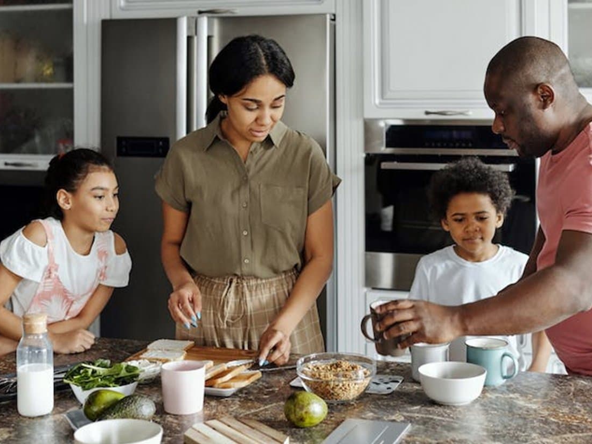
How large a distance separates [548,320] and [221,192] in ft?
3.92

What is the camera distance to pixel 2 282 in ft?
8.80

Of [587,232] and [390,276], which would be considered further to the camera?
[390,276]

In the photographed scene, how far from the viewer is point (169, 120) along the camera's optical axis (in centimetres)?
360

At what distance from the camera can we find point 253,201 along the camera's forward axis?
107 inches

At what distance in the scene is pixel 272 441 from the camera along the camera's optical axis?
1.62 m

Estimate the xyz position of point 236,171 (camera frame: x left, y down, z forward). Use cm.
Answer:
(16, -14, 273)

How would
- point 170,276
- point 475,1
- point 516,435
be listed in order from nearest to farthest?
point 516,435, point 170,276, point 475,1

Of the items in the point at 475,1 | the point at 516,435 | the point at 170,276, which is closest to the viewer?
the point at 516,435

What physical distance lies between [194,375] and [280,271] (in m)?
0.94

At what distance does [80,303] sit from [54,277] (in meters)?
0.10

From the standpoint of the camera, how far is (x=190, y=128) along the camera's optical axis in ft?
11.8

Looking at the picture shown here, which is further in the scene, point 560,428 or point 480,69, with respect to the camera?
point 480,69

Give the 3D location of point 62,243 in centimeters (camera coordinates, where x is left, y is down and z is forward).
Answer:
(66, 6, 286)

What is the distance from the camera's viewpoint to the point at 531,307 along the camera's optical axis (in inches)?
68.3

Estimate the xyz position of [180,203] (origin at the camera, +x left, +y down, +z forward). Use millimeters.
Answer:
(318, -51, 2760)

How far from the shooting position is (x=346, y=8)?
343 centimetres

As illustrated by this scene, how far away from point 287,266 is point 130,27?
4.47 ft

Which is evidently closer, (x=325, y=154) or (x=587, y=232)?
(x=587, y=232)

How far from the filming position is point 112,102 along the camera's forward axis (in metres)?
3.69

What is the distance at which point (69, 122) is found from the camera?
3870 mm

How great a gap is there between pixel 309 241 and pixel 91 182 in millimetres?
688

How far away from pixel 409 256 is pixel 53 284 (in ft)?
4.07
